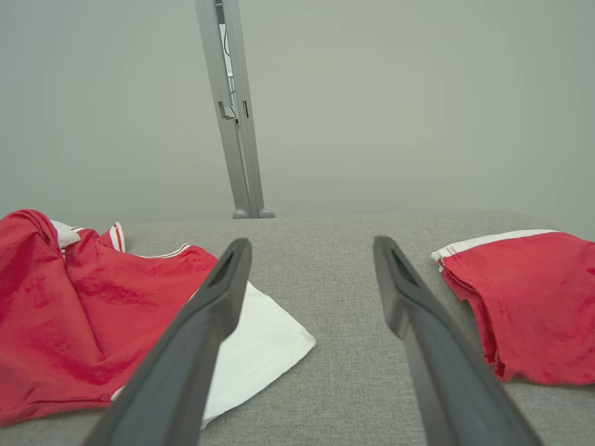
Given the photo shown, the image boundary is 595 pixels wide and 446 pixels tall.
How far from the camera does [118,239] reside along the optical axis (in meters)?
0.402

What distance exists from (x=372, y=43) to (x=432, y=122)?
0.207 metres

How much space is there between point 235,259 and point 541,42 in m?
0.766

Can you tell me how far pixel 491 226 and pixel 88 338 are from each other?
19.16 inches

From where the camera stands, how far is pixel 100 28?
603 millimetres

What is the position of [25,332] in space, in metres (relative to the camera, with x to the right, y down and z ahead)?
(-0.250, 0.101, 0.276)

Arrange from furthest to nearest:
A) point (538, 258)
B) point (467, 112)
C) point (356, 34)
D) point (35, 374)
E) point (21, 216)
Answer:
point (467, 112) → point (356, 34) → point (21, 216) → point (538, 258) → point (35, 374)

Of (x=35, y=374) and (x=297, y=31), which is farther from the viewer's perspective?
(x=297, y=31)

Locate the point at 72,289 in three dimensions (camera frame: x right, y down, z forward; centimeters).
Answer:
(-22.4, 6.7, 30.4)

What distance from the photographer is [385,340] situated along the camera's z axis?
26.2 cm

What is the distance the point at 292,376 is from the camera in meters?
0.240

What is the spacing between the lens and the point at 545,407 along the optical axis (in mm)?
206

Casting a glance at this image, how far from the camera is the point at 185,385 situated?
6.3cm

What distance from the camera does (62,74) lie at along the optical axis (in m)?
0.650

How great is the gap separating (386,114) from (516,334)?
53.1cm

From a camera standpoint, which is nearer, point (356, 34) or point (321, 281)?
point (321, 281)

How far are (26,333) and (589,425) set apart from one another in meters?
0.452

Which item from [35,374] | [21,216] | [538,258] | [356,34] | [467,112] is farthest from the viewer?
[467,112]

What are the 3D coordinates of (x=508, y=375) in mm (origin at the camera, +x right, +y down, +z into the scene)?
(151, 109, 214)

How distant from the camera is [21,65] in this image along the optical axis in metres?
0.646

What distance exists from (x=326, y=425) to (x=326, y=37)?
2.058ft

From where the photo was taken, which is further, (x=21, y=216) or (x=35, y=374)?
(x=21, y=216)

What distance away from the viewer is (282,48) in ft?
1.978
